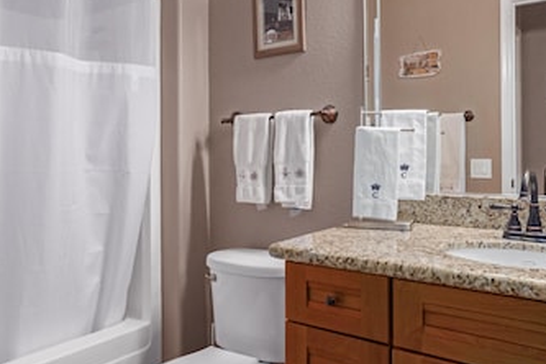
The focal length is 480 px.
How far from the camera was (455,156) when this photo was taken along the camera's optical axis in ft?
4.97

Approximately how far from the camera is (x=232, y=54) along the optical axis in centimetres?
205

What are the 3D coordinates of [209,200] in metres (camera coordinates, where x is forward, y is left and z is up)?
(2.16, 0.29, -0.08)

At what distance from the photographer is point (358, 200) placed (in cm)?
153

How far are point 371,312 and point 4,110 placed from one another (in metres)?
1.33

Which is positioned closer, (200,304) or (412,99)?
(412,99)

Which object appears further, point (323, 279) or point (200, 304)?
point (200, 304)

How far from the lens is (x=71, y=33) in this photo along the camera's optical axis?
5.63 feet

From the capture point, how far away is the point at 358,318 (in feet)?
3.64

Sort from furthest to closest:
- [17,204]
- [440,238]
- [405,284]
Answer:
[17,204]
[440,238]
[405,284]

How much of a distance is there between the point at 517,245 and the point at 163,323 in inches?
57.5

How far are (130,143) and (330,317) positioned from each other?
1.12 m

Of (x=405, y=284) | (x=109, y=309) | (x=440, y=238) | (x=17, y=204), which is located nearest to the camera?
(x=405, y=284)

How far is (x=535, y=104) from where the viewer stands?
4.48 ft

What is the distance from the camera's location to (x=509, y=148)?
143cm

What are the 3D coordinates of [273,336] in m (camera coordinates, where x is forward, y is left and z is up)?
(1.68, 0.00, -0.53)

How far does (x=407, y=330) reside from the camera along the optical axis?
104cm

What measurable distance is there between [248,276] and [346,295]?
626mm

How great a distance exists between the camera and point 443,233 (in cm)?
143

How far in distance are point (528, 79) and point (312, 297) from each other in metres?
0.89

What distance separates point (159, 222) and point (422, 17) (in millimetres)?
1317

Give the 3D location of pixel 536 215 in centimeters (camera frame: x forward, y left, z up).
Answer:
(131, -73, -9)

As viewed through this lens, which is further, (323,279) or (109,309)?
(109,309)
